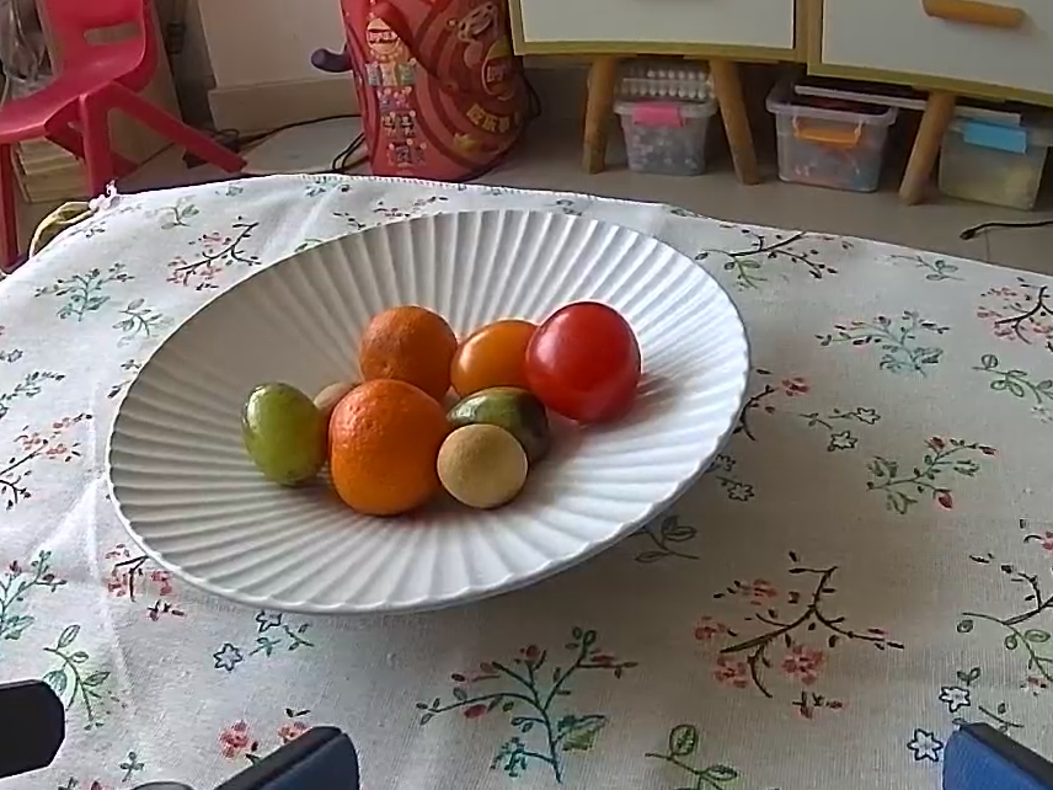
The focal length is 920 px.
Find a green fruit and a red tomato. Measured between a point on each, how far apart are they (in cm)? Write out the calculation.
Green fruit: at (284, 432), depth ≈ 27.0 cm
Red tomato: at (584, 364), depth ≈ 27.9 cm
Offset in the image plane ≈ 9.6 cm
Depth offset = 27.9 - 27.0 = 0.9 cm
Total distance = √(offset in the image plane² + depth offset²) = √(9.6² + 0.9²) = 9.6 cm
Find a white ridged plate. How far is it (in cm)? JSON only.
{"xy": [257, 543], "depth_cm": 24.5}
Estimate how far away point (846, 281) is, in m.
0.396
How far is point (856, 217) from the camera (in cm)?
114.0
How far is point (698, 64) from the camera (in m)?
1.110
